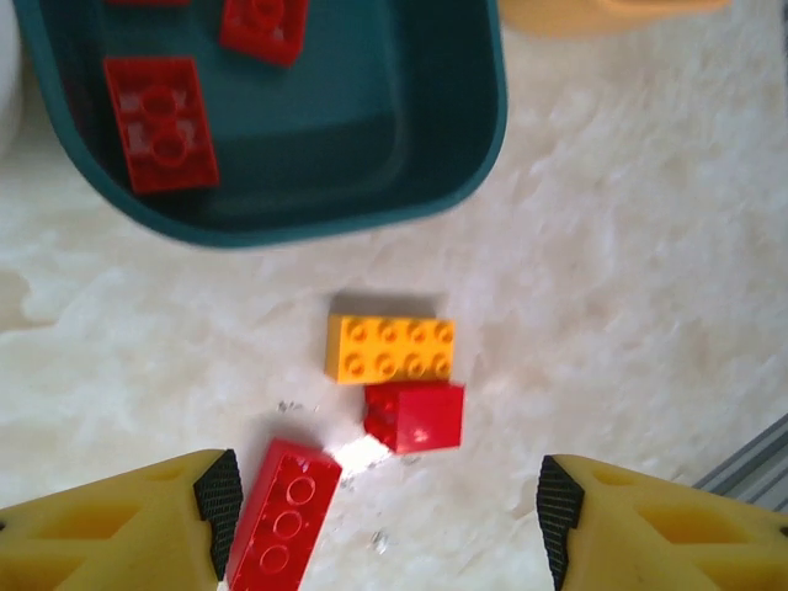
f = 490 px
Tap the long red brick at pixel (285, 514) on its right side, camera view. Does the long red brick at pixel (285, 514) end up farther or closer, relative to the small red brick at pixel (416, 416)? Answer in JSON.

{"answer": "farther"}

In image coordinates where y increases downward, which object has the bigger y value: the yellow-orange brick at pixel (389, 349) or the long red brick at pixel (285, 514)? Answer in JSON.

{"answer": "the long red brick"}

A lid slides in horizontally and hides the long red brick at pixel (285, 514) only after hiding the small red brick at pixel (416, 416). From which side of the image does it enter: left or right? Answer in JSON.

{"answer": "right"}

